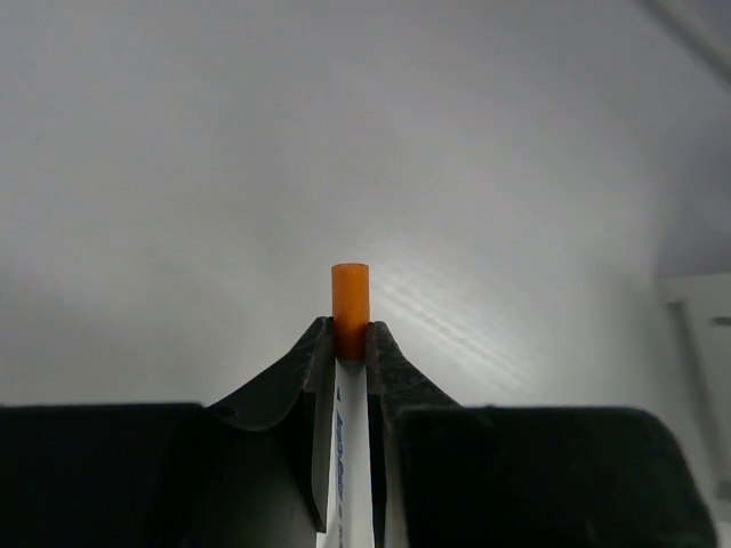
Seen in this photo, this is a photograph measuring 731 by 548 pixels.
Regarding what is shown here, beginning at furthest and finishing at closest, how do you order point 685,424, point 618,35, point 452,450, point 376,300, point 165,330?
1. point 618,35
2. point 685,424
3. point 376,300
4. point 165,330
5. point 452,450

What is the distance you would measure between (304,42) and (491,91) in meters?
0.134

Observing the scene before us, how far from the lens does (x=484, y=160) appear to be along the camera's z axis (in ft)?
1.016

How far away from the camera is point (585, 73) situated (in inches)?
13.38

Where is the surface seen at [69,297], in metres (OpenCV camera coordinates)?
(-0.161, 0.009, 0.237)

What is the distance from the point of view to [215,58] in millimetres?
267

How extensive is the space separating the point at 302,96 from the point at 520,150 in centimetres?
15.7

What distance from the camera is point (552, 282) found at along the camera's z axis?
12.40 inches

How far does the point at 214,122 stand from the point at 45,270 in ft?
0.403

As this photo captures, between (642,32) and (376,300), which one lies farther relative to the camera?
(642,32)

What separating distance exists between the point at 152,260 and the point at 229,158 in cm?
7.4

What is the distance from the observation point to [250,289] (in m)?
0.262

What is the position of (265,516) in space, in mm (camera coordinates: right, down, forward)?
(-14, 32, 61)

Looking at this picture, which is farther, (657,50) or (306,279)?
(657,50)

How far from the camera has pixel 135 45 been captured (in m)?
0.256

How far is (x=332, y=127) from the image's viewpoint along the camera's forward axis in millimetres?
283

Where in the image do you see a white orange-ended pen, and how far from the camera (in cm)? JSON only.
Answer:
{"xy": [351, 295], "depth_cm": 14.1}

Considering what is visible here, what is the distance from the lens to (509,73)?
0.322 metres
